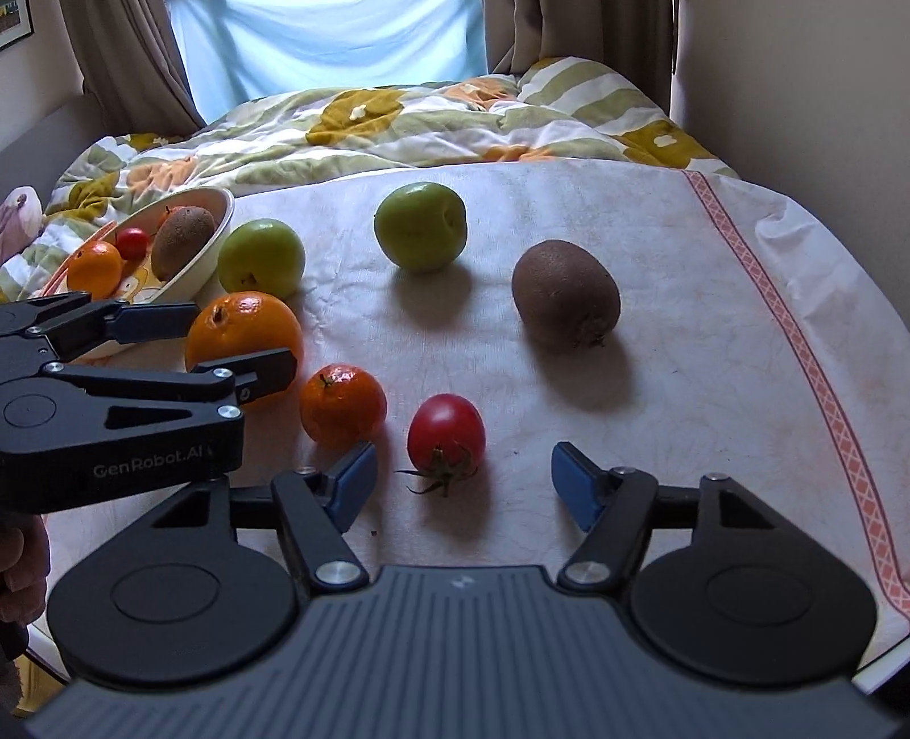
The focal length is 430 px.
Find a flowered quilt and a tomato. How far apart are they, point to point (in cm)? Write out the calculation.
Flowered quilt: at (398, 125), depth: about 78.6 cm
Tomato: at (446, 433), depth: about 15.0 cm
Gap across the image: about 50.8 cm
Depth gap = 78.6 - 15.0 = 63.6 cm
Distance = sqrt(gap across the image^2 + depth gap^2) = sqrt(50.8^2 + 63.6^2) = 81.4 cm
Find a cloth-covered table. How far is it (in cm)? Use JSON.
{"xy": [711, 398], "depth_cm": 17.8}
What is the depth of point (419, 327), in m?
0.223
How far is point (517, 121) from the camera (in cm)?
76.6
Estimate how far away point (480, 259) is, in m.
0.256
